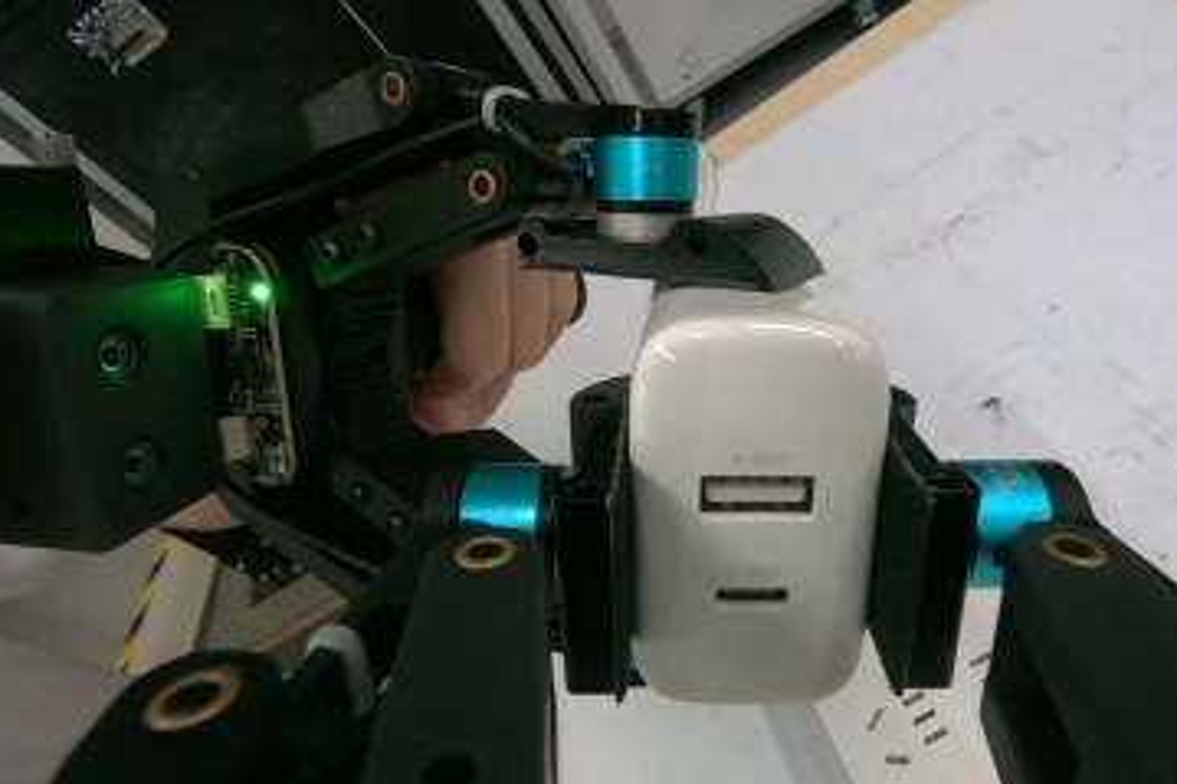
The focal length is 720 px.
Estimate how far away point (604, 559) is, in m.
0.077
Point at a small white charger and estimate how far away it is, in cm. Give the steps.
Pixel: (762, 378)
Edges: (634, 495), (877, 495)
Size in pixels = 877 - 634 = 243 px
True size ~ 2.9 cm
Depth = focal length * true size / size in pixels = 720 * 2.9 / 243 = 8.6 cm
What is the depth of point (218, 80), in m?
1.695
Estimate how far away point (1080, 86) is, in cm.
40.7
